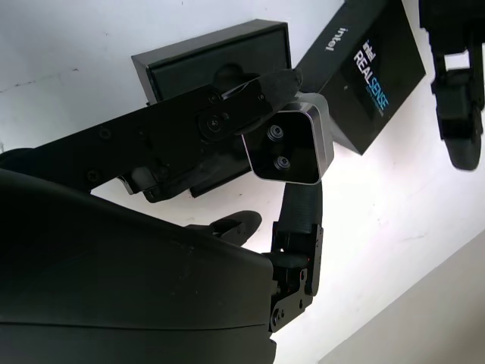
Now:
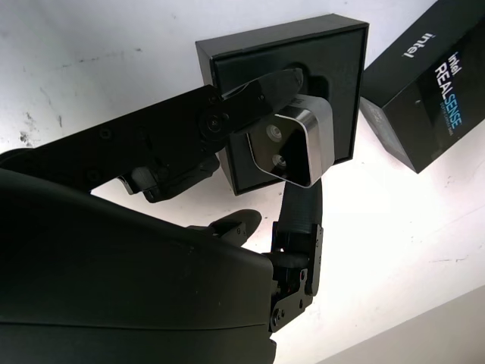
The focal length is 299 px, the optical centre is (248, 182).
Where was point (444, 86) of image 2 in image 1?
[365, 72]
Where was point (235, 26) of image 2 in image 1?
[167, 38]
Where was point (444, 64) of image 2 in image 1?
[360, 52]
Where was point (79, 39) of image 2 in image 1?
[12, 64]
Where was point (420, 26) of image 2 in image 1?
[334, 23]
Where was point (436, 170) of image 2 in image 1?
[380, 151]
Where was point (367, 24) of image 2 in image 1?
[286, 24]
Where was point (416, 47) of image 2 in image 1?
[334, 41]
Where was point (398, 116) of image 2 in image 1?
[331, 102]
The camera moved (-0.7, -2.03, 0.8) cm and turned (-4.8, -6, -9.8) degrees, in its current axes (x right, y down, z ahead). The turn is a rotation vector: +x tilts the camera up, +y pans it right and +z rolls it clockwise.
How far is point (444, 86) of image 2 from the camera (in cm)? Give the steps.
In image 1: (365, 72)
Lens distortion: small
Corrected for the turn = (365, 72) rotated by (4.8, 6, 9.8) degrees = (429, 63)
Disparity in y = 63 − 86 = -23 px
Pixels from centre = 63 − 182 = -119 px
Depth = (focal length × move down − pixels from centre × move ahead) / disparity = (299 × (-2.03) − (-119) × 0.8) / (-23) = (-606.97 − (-95.2)) / (-23) = -511.77 / (-23) = 22.3 cm
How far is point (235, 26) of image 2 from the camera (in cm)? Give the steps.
In image 1: (167, 38)
Lens distortion: small
Corrected for the turn = (167, 38) rotated by (4.8, 6, 9.8) degrees = (225, -1)
Disparity in y = -1 − 26 = -27 px
Pixels from centre = -1 − 182 = -183 px
Depth = (focal length × move down − pixels from centre × move ahead) / disparity = (299 × (-2.03) − (-183) × 0.8) / (-27) = (-606.97 − (-146.4)) / (-27) = -460.57 / (-27) = 17.1 cm
